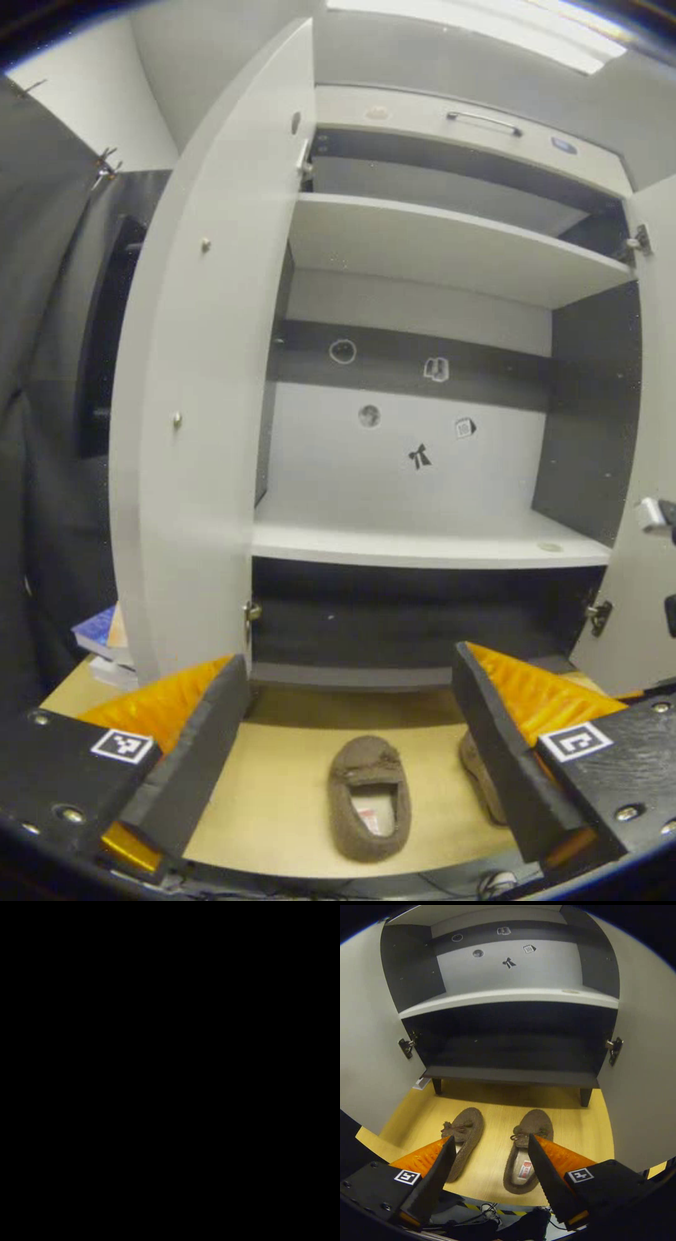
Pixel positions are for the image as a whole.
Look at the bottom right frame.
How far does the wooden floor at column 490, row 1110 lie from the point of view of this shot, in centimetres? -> 40.8 cm
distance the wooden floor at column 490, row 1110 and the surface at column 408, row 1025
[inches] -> 13.4 in
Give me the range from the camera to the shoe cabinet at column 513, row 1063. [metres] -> 0.379 m
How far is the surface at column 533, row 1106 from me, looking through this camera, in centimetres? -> 41.0 cm
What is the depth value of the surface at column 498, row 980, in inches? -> 16.5 in
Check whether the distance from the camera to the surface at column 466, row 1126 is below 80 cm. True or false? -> true
